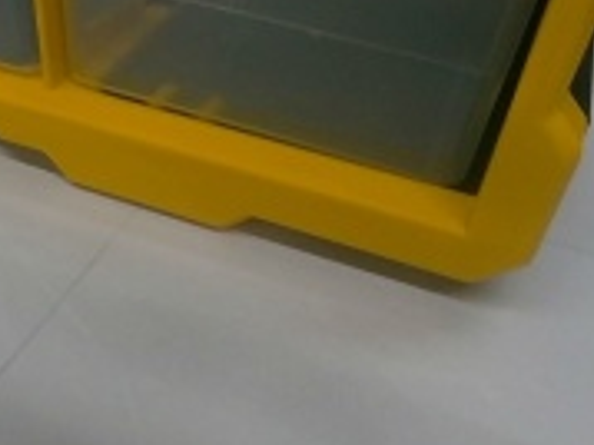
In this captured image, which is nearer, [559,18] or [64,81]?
[559,18]

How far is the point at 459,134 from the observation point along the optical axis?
0.177m

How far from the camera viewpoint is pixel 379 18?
166 millimetres

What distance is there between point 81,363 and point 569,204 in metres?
0.156

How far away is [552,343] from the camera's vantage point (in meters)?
0.185

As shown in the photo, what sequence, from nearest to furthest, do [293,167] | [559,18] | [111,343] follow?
[559,18]
[111,343]
[293,167]

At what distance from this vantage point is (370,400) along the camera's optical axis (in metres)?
0.164

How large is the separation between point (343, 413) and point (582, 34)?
0.295 feet

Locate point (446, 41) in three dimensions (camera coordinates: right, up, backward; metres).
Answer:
(0.032, 0.039, -0.164)

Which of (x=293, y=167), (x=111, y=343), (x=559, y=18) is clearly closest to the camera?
(x=559, y=18)

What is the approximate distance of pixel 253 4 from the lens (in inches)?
6.84

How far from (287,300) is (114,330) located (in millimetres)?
44

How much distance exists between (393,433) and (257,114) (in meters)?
0.088

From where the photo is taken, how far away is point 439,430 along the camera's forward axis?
16.1cm

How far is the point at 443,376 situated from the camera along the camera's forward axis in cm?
17.2

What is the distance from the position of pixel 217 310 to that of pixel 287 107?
0.055 m

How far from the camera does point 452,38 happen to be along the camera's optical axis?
0.163m

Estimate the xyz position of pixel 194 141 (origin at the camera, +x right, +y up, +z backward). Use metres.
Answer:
(-0.028, 0.021, -0.192)

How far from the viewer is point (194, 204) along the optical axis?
19.9 centimetres

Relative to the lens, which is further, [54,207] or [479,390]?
[54,207]

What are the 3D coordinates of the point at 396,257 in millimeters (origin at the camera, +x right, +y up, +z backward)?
(25, -9, -188)
